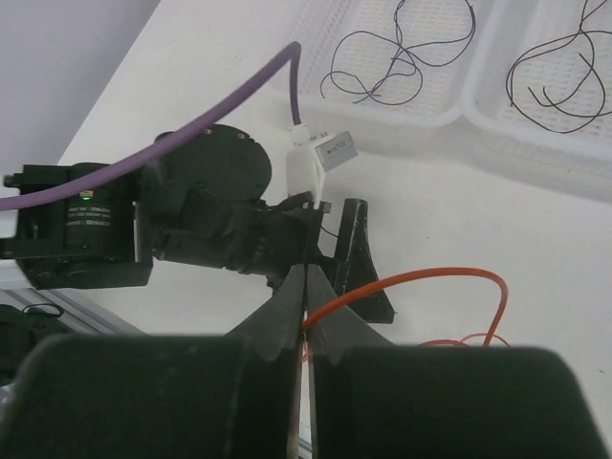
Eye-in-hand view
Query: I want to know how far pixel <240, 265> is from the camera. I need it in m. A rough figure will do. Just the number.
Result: 0.30
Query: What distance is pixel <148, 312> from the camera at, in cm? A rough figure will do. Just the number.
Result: 53
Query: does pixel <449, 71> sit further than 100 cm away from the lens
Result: no
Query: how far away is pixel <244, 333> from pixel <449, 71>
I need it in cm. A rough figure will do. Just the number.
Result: 55
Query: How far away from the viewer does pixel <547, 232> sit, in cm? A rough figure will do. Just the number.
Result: 42
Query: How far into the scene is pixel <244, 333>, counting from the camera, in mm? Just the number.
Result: 81
